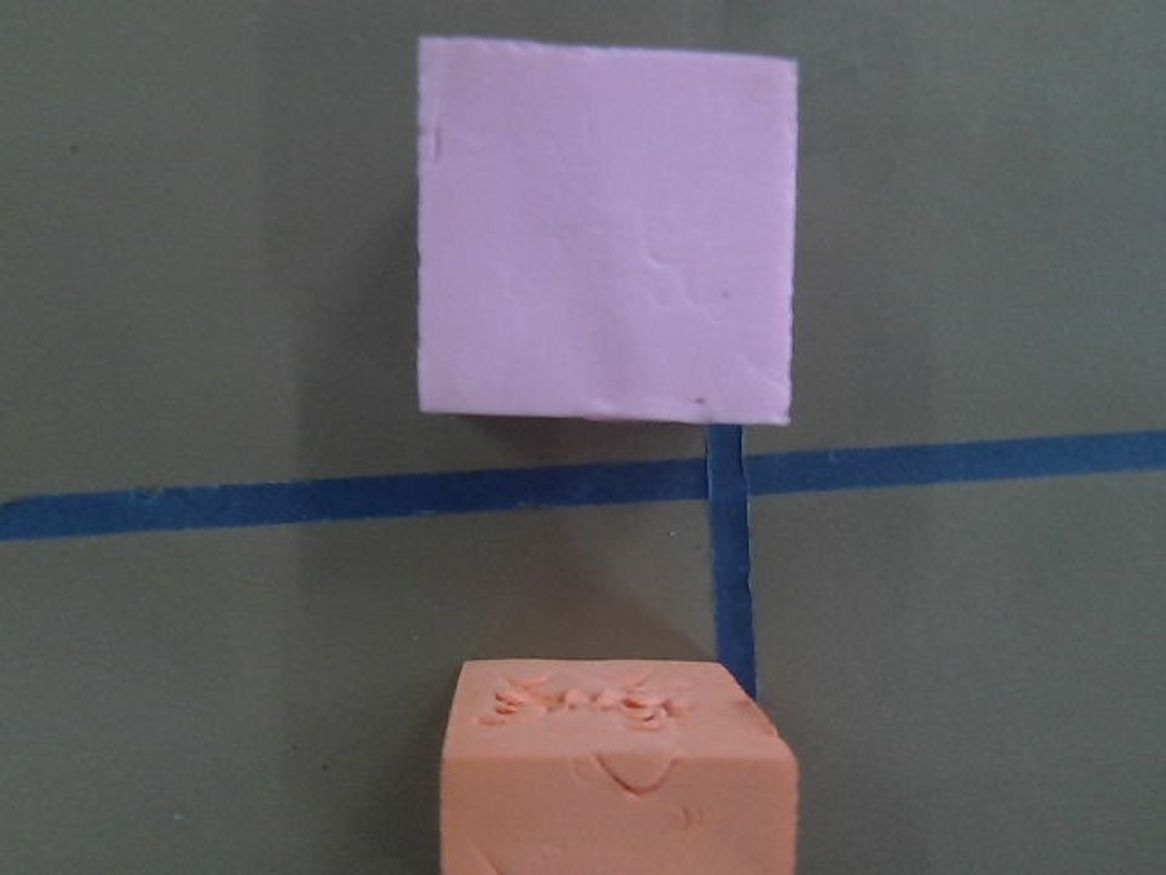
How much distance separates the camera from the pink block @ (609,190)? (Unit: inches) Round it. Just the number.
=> 5
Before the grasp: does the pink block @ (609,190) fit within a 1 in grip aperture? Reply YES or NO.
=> NO
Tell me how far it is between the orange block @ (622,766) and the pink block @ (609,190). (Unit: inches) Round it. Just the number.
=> 4
